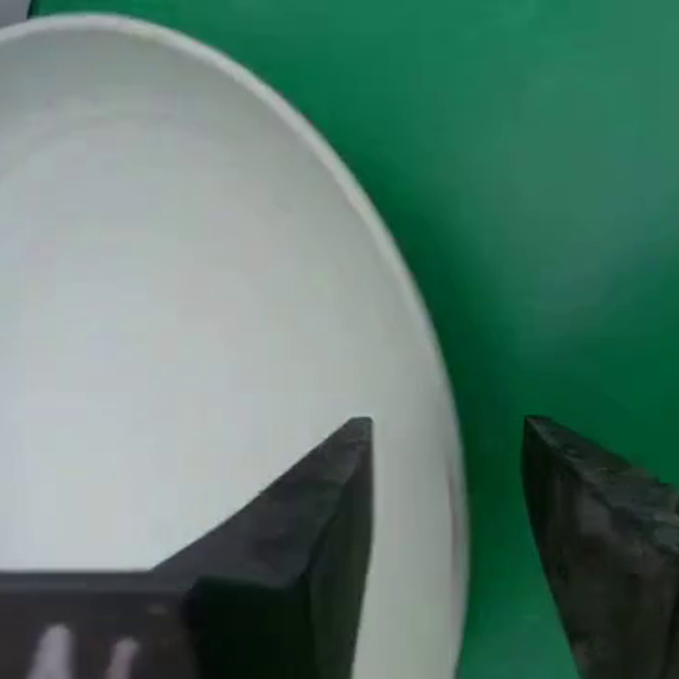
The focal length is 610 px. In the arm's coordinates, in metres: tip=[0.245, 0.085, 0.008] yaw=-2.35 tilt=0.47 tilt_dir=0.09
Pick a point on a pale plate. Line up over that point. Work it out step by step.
Pale plate: at (108, 323)
Where the gripper would land: (477, 431)
Gap right in the image ≈ -0.097 m
Gap up in the image ≈ 0.022 m
Image right, in the arm's axes = (cos(yaw), sin(yaw)) = (cos(-2.35), sin(-2.35)) = (-0.703, -0.711)
Image up, in the arm's axes = (-sin(yaw), cos(yaw)) = (0.711, -0.703)
Move = gap right × image right + gap up × image up = -0.097 × (-0.703, -0.711) + 0.022 × (0.711, -0.703) = (0.084, 0.054) m
New position = tip + move = (0.245, 0.085) + (0.084, 0.054) = (0.329, 0.139) m
Length of the move = √(0.084² + 0.054²) = 0.100 m
Lined up before the move (within 0.02 m)? 0.100 ≥ 0.02, so no
